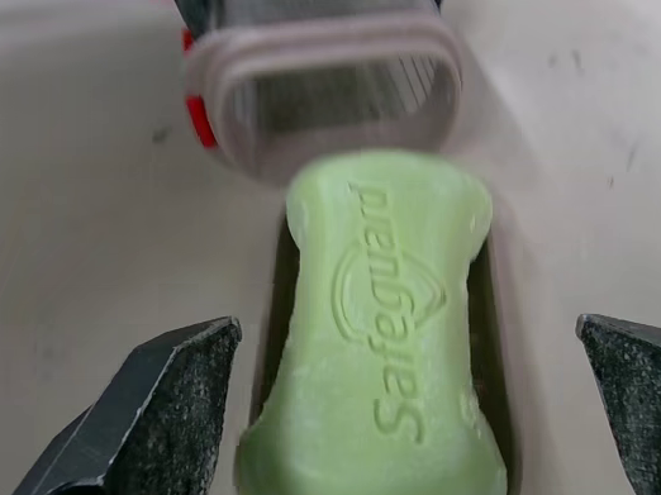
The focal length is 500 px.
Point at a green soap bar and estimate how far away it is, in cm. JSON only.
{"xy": [370, 462], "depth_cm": 8.0}
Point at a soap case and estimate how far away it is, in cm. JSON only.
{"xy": [308, 91], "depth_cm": 16.4}
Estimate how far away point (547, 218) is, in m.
0.143
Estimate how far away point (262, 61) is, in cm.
11.1
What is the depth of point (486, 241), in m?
0.135
